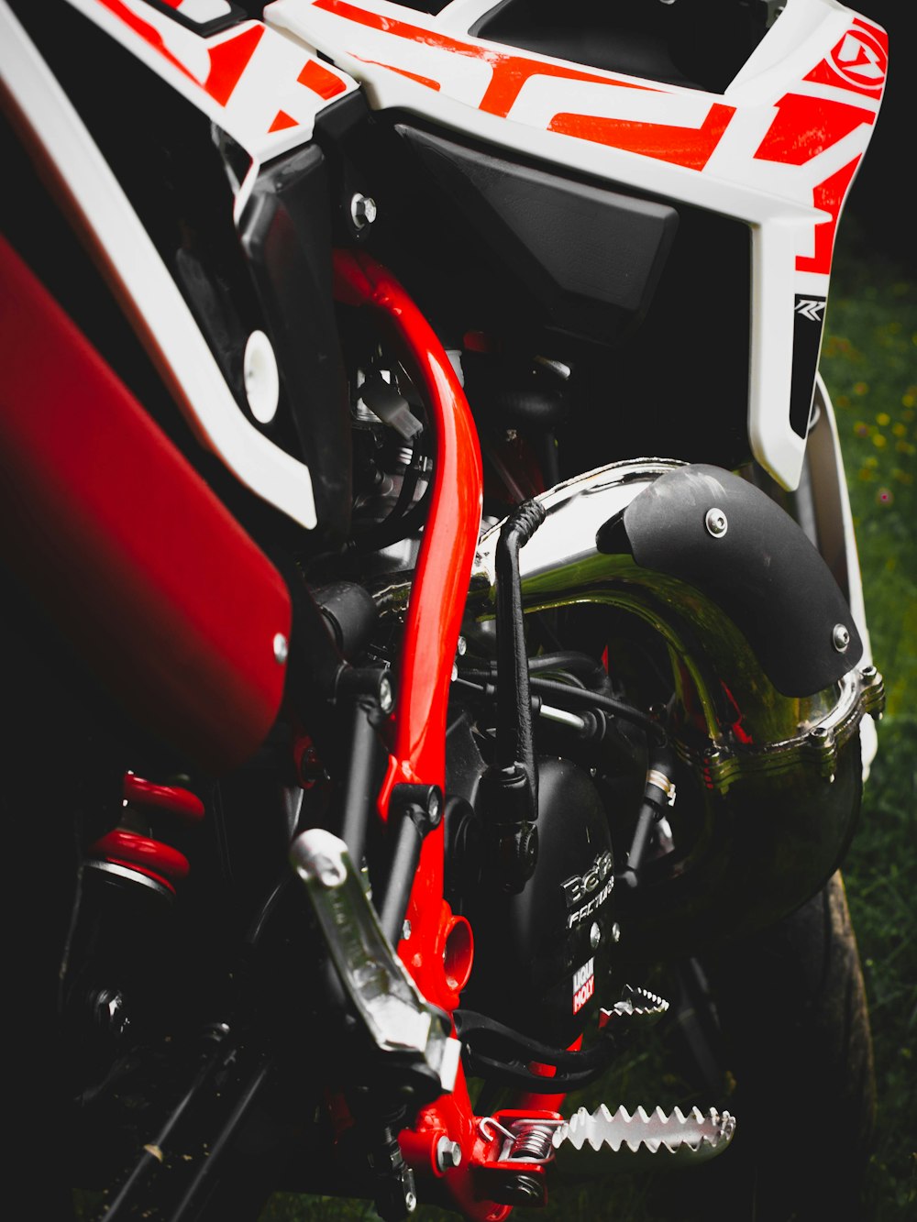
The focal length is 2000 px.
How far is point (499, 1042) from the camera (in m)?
1.142
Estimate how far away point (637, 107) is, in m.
1.211
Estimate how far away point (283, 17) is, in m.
1.095
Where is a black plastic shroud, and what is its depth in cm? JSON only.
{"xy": [745, 571], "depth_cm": 122.0}
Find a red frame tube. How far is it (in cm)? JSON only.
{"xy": [429, 683], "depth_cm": 105.6}
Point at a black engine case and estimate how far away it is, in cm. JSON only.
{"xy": [549, 919], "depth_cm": 116.7}
